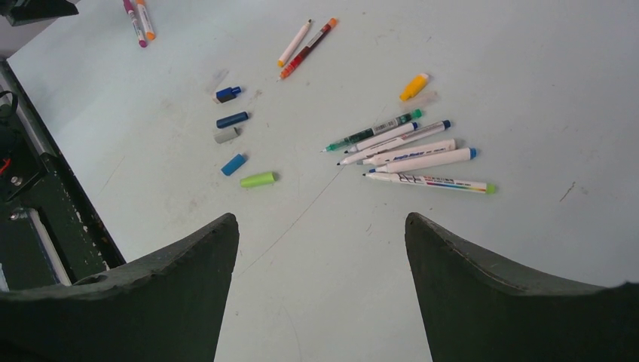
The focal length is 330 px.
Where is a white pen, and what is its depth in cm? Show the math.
Location: (464, 154)
Endpoints: (371, 171), (475, 152)
Size in the image = √((475 - 371)² + (171 - 152)²) = 106 px
True size ≈ 11.0 cm
Distance = focal length × true size / size in the image = 330 × 11.0 / 106 = 34.2 cm
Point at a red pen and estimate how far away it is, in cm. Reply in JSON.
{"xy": [296, 62], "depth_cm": 44.1}
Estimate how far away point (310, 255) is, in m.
0.344
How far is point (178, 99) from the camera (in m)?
0.476
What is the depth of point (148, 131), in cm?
46.6
